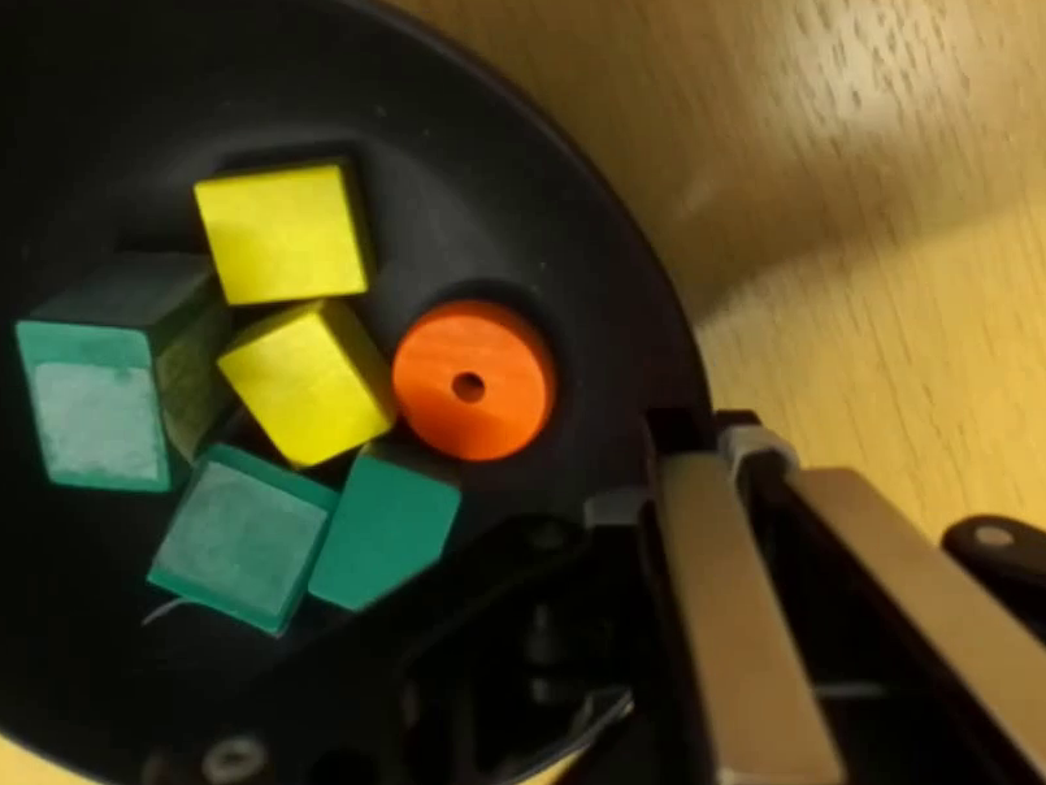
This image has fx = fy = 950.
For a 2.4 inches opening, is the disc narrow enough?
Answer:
Yes
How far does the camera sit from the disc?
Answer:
About 8.4 inches
